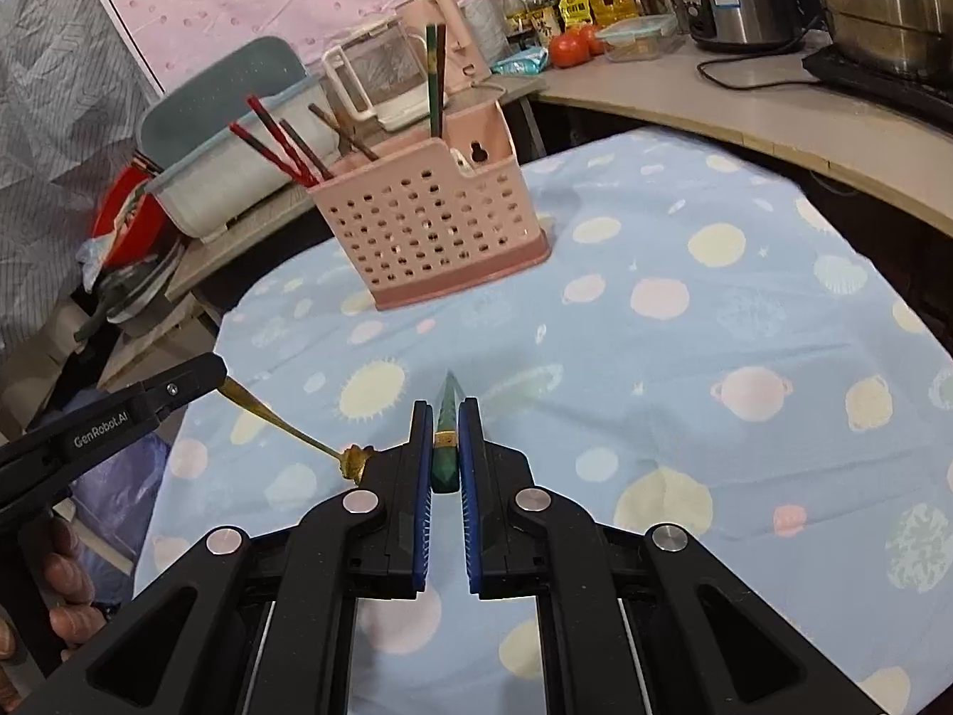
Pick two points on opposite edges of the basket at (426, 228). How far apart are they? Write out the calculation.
Physical size ≈ 16.1 cm
Edge pixels: (400, 135), (458, 290)
Size in pixels = √((458 − 400)² + (290 − 135)²) = 165 px
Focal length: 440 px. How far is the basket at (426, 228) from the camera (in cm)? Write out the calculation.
Depth = focal length × physical size ÷ size in pixels = 440 × 16.1 ÷ 165 = 42.9 cm
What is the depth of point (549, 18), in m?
0.945
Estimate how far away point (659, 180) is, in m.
0.430
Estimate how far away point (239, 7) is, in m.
0.783
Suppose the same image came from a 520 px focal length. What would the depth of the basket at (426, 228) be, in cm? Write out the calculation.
Depth = focal length × physical size ÷ size in pixels = 520 × 16.1 ÷ 165 = 50.7 cm
